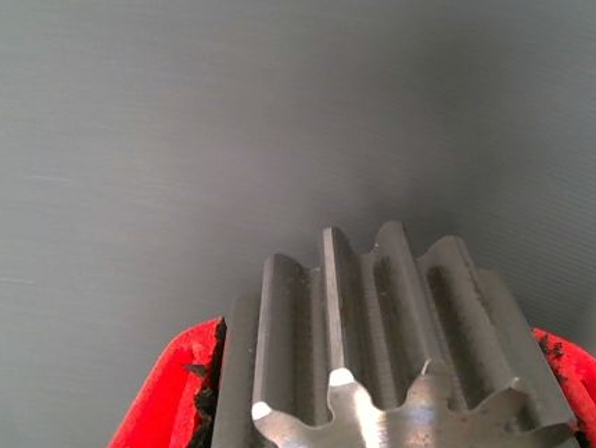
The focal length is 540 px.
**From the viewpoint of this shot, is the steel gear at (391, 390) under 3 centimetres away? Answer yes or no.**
No.

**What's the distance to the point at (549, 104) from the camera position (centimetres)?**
About 11.6 centimetres.

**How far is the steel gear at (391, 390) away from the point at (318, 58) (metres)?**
About 0.077 metres.

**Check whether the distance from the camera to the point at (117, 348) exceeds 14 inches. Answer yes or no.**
No.

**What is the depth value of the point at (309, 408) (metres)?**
About 0.067 metres.

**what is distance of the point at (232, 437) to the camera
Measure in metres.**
About 0.068 metres.

